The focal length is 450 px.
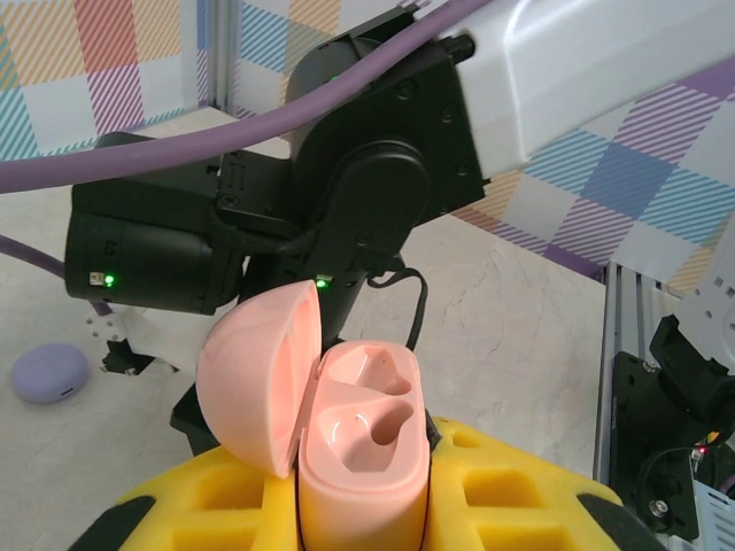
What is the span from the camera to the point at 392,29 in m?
0.168

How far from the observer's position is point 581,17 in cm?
14.2

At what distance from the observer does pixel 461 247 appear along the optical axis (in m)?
0.627

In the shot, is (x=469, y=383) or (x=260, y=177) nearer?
(x=260, y=177)

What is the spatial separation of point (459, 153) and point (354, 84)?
0.148ft

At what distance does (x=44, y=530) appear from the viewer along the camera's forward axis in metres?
0.279

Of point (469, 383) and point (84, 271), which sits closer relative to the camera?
point (84, 271)

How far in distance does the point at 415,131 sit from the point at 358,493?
0.119 metres

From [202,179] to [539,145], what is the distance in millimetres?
128

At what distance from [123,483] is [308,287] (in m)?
0.305

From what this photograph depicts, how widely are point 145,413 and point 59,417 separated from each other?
0.194 feet

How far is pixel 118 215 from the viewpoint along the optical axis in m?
0.167

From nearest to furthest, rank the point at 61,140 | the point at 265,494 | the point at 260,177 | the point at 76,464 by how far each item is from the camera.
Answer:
the point at 265,494, the point at 260,177, the point at 76,464, the point at 61,140

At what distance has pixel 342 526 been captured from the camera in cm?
6.3

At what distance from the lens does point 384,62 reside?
13.9cm

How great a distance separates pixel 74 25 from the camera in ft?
1.837

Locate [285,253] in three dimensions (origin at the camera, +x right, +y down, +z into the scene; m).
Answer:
(-0.029, -0.009, 0.174)

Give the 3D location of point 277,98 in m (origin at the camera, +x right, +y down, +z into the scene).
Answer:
(-0.151, -0.323, 0.810)

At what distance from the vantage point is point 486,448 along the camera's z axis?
74 millimetres

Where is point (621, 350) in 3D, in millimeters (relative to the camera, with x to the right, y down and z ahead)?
(304, 86, 521)

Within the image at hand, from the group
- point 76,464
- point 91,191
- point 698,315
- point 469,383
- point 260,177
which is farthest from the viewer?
point 469,383

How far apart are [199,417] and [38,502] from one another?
0.523 feet

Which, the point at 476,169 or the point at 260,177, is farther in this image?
the point at 260,177
